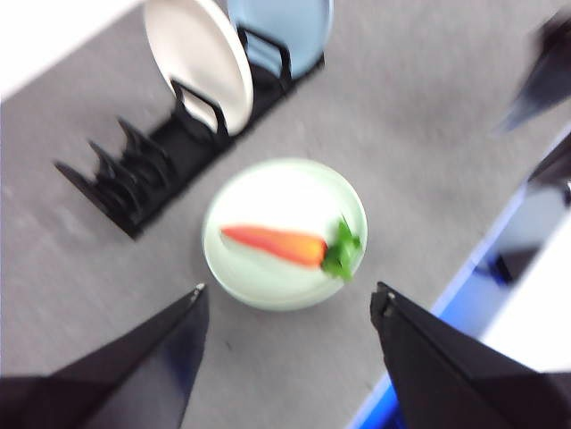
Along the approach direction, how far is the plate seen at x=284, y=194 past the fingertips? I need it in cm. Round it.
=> approximately 40 centimetres
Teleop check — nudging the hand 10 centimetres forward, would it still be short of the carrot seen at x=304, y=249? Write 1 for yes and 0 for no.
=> 1
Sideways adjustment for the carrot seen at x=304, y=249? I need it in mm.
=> right: 15 millimetres
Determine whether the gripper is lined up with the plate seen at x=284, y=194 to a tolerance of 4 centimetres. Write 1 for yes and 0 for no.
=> 0
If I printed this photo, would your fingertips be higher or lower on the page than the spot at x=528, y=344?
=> higher
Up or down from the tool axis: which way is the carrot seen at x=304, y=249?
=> down
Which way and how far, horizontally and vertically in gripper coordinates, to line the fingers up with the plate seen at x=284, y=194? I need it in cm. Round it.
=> left: 1 centimetre / down: 9 centimetres
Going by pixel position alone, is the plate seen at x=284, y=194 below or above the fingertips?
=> above
